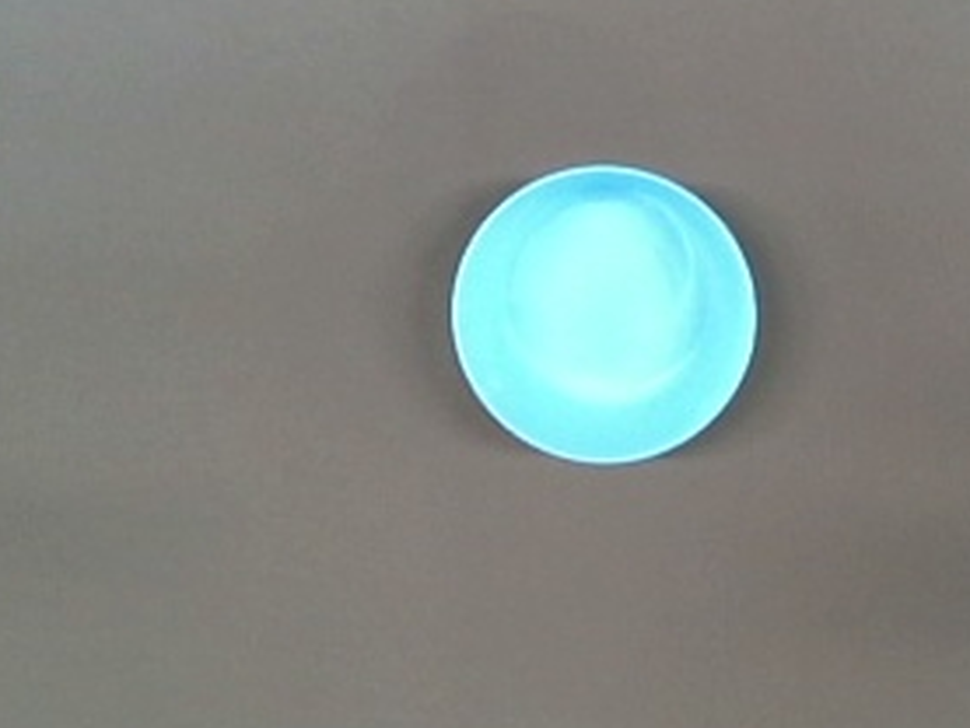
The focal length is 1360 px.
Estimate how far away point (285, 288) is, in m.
0.58
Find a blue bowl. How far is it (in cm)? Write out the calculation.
Position in the image: (607, 320)
Edges: (604, 166), (604, 463)
Apparent size = 463 - 166 = 297 px
True size: about 12.2 cm
Distance = focal length * true size / apparent size = 1360 * 12.2 / 297 = 55.9 cm
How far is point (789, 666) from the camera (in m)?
0.61
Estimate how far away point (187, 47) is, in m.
0.56
